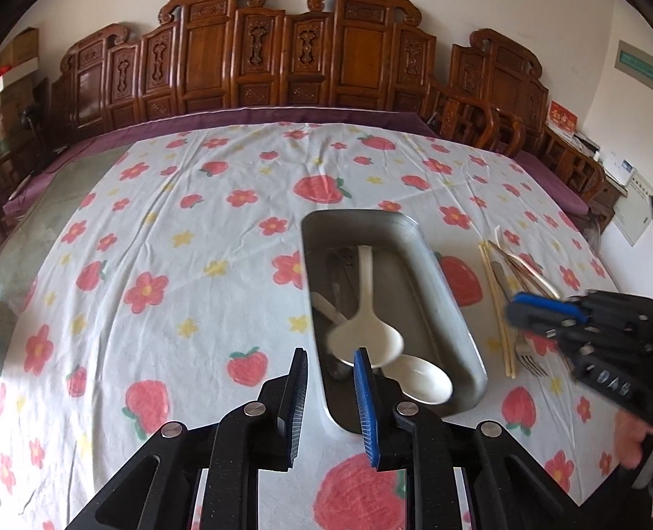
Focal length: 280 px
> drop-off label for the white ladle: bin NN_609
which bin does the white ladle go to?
bin NN_609
> Given pixel (261, 354) and the white spoon at pixel (421, 379), return the one closer to the camera.
The white spoon at pixel (421, 379).
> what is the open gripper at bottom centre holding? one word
nothing
> please estimate depth for pixel (317, 196)
38 centimeters.
> Guess how far the metal tray at pixel (444, 306) is from the lens.
22 centimeters.
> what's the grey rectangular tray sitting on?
the strawberry-print cloth
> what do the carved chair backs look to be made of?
They look like they are made of brown wood.
> Does the spot at pixel (529, 359) or pixel (126, 120) sit farther from the camera?
Pixel (126, 120).
